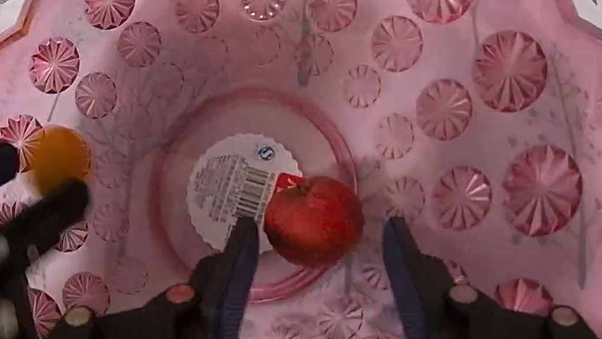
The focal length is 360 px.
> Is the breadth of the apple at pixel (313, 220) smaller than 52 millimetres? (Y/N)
Y
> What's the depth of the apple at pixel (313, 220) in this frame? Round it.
0.11 metres
